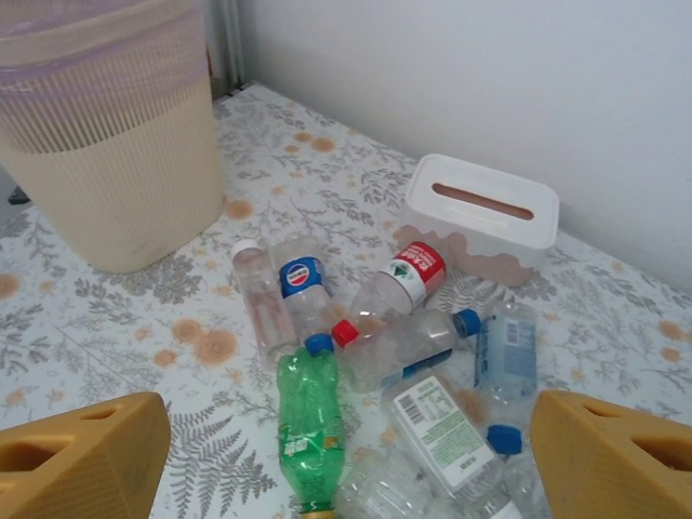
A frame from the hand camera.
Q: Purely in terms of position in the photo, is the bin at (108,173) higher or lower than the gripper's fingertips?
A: higher
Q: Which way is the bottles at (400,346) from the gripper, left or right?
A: right
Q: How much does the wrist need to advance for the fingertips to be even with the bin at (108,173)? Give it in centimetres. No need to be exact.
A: 35 centimetres
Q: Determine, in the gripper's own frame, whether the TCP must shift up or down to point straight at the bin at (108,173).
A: down
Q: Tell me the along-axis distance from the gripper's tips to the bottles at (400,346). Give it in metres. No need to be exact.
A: 0.29 metres
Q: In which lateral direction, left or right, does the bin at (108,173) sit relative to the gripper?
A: left
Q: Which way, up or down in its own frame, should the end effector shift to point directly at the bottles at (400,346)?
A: down
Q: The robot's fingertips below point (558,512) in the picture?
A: no
